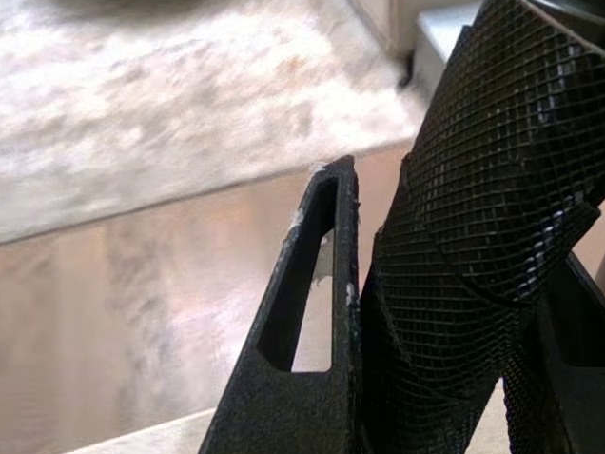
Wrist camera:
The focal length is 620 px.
In this image, the depth of pixel x=206, y=161 is roughly 1.9 m.
For pixel x=103, y=370 versus pixel x=14, y=132, the deeper object is pixel x=14, y=132.
In the depth comparison of pixel x=185, y=282 and pixel x=45, y=180, the closer one is pixel x=185, y=282.
Pixel x=67, y=82 appears at a camera distance of 2.3 m.
The z-distance from the camera to pixel x=129, y=219 is 1.8 m.
Straight-line distance, pixel x=45, y=180 to pixel x=129, y=219: 0.3 m.
Pixel x=67, y=82 lies at a distance from pixel x=103, y=370 of about 1.2 m.
